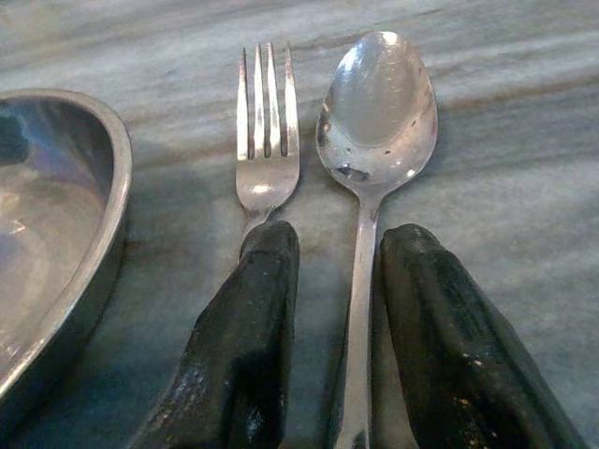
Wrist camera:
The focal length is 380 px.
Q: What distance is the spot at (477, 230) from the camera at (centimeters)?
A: About 10.2 cm from the camera.
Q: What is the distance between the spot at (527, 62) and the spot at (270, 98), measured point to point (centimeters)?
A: approx 10.1 cm
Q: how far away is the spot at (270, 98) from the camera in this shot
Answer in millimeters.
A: Close to 150 mm.
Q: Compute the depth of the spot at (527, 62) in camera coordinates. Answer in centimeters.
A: Approximately 14.7 cm.
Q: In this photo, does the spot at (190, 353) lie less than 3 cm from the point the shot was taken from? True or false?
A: false
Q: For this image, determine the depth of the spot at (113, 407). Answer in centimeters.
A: 8.9 cm or so.
